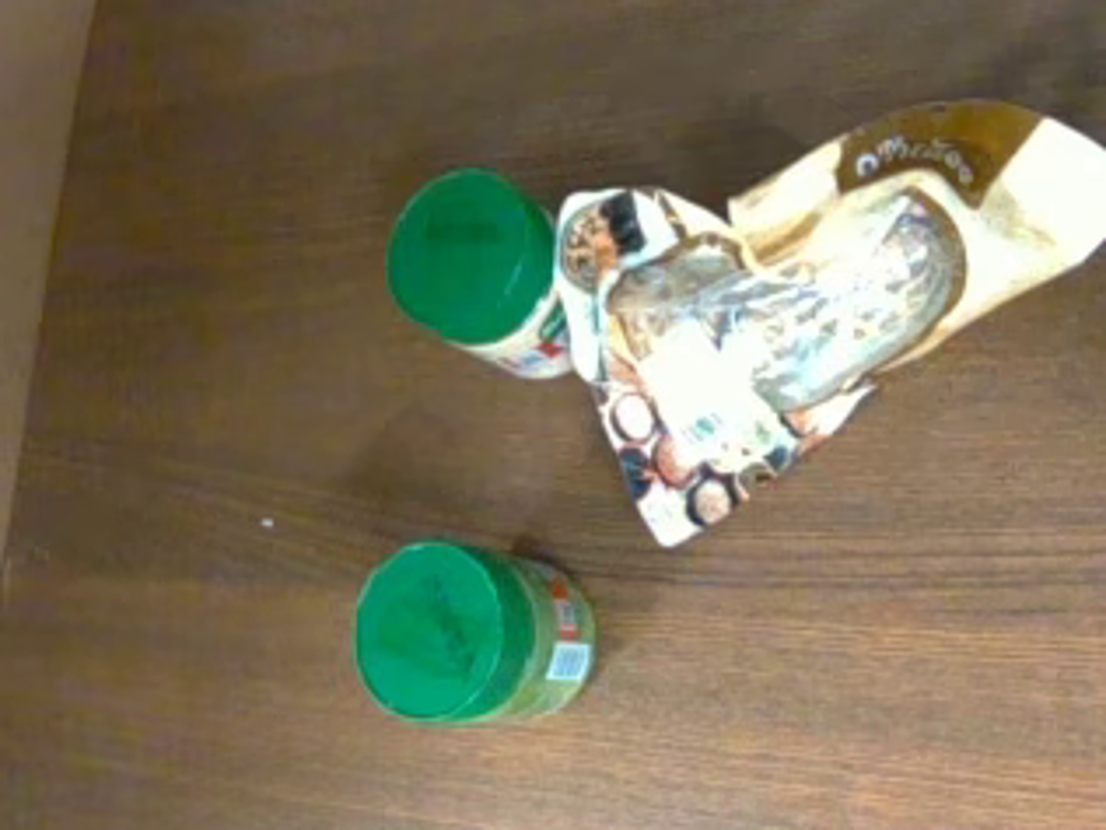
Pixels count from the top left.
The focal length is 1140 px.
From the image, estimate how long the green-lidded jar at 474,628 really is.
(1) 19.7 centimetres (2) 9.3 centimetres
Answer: 2
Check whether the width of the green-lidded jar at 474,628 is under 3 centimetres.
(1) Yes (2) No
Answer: 2
